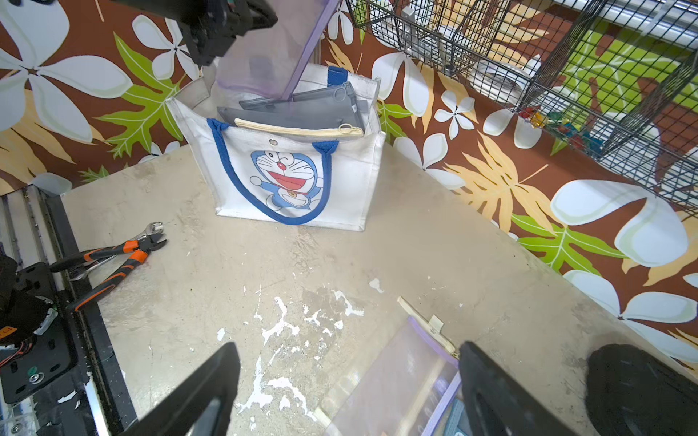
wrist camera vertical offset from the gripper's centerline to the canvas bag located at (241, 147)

Up 12 mm

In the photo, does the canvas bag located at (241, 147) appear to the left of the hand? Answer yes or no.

Yes

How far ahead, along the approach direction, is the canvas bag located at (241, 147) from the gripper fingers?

304 mm

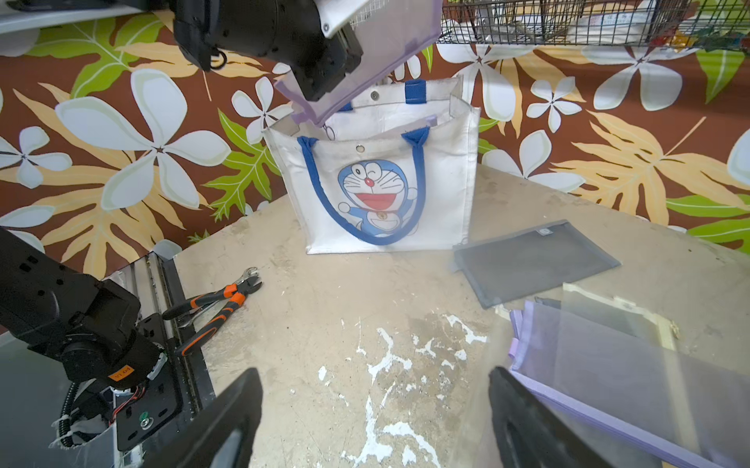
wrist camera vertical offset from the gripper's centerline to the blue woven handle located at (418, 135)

Up 43 mm

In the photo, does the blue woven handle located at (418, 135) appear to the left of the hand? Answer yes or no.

No

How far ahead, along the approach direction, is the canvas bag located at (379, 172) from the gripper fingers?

328 mm

